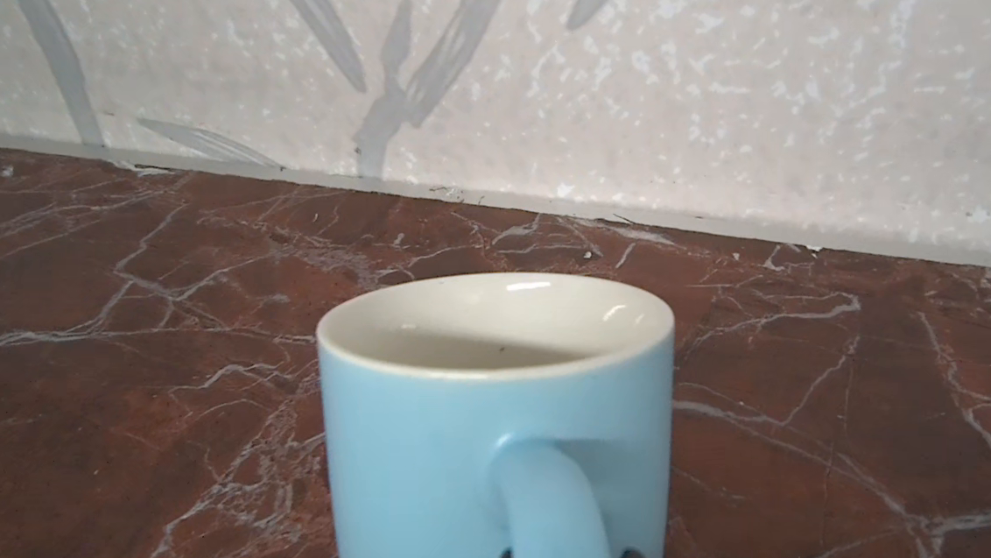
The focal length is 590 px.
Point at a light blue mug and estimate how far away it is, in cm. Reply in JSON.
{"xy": [494, 382], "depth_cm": 10.4}
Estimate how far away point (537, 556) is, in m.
0.080
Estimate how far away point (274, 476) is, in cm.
22.2
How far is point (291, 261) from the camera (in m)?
0.309
